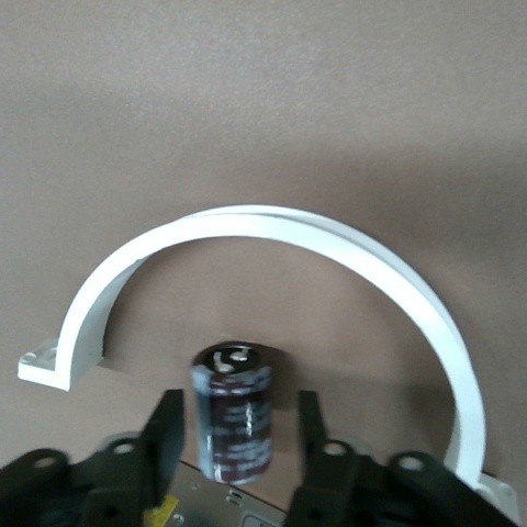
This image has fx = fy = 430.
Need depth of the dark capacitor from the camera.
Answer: about 149 mm
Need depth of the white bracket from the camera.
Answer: about 130 mm
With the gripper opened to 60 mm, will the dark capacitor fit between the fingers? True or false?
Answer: true
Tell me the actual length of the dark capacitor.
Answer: about 52 mm
